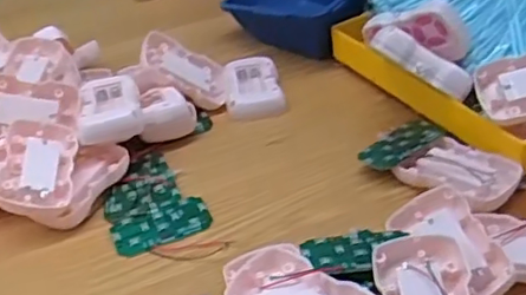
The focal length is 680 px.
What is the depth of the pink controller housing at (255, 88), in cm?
63.4
